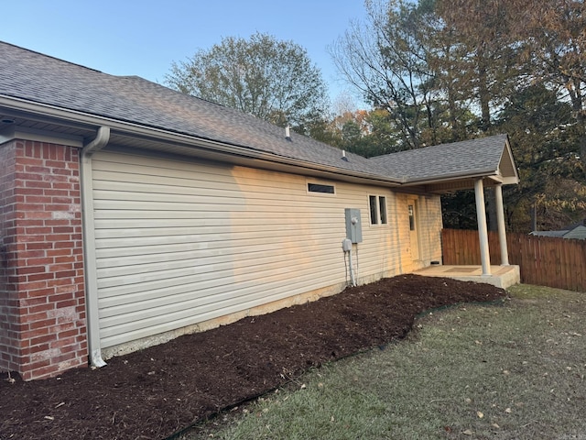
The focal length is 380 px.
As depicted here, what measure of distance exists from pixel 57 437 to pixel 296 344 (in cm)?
273

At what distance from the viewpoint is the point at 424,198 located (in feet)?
40.9

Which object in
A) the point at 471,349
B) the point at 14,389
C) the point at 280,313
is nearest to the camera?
the point at 14,389

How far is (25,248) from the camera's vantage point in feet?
11.3

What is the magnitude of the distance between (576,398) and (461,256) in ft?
32.7

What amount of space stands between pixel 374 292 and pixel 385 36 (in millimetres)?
18154

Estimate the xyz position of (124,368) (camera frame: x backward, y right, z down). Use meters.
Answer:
(-3.73, -1.67, 1.47)

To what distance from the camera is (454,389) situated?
3.76 meters

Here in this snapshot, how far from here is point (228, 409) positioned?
326 centimetres

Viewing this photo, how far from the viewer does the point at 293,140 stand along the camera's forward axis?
945cm

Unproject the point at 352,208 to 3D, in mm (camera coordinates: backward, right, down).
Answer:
(-8812, 1396, -266)

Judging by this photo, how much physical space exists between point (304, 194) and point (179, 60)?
20320mm

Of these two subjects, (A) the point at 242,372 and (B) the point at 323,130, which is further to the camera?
(B) the point at 323,130

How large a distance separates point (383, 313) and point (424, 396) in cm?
266

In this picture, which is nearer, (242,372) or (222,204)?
(242,372)

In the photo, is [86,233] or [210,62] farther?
[210,62]

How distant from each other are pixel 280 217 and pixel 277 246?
1.71ft

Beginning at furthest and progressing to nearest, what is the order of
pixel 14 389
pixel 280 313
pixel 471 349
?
pixel 280 313 → pixel 471 349 → pixel 14 389

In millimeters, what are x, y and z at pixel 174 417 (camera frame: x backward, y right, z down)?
(-2943, -922, 1534)

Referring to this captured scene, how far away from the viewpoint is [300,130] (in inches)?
941

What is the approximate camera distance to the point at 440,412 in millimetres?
3299

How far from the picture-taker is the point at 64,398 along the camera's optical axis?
120 inches

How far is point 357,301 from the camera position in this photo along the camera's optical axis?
702cm
